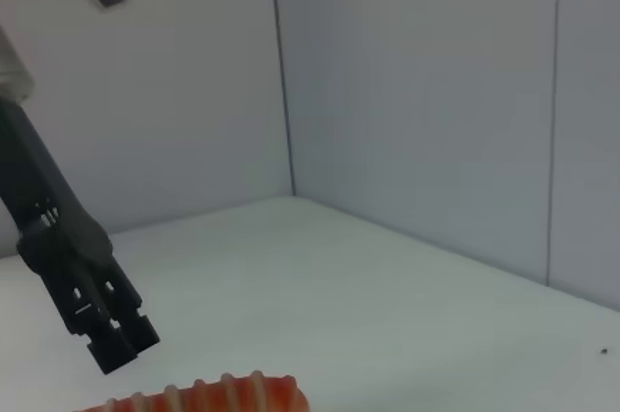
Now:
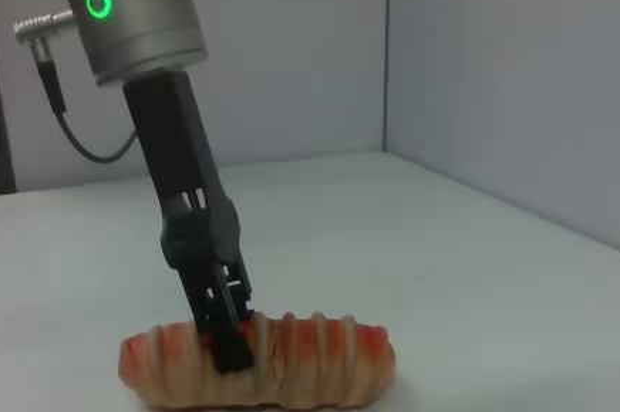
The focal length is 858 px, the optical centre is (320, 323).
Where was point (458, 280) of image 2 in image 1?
[368, 322]
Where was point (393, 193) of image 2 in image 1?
[303, 238]
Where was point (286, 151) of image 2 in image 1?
[196, 204]
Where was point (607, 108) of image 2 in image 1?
[494, 142]
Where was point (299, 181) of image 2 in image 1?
[210, 234]
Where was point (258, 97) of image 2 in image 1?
[161, 155]
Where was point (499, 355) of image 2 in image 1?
[410, 396]
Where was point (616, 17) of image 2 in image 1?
[491, 56]
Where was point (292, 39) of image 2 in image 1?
[189, 95]
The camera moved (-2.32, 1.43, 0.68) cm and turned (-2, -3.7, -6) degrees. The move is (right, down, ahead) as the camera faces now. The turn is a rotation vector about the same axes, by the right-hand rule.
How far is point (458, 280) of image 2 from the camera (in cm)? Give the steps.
In image 1: (368, 322)
Lens distortion: small
Without the rotation = (368, 322) rotated by (2, 3.7, 6) degrees = (425, 300)
Shift in x = 425 − 458 = -33 px
Pixels from centre = 425 − 320 = 105 px
Depth = (focal length × move right − pixels from centre × move ahead) / shift = (858 × (-2.32) − 105 × 0.68) / (-33) = (-1990.56 − 71.4) / (-33) = -2061.96 / (-33) = 62.5 cm
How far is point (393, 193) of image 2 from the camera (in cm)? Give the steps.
In image 1: (303, 238)
Lens distortion: small
Without the rotation = (303, 238) rotated by (2, 3.7, 6) degrees = (369, 209)
Shift in x = 369 − 393 = -24 px
Pixels from centre = 369 − 320 = 49 px
Depth = (focal length × move right − pixels from centre × move ahead) / shift = (858 × (-2.32) − 49 × 0.68) / (-24) = (-1990.56 − 33.32) / (-24) = -2023.88 / (-24) = 84.3 cm
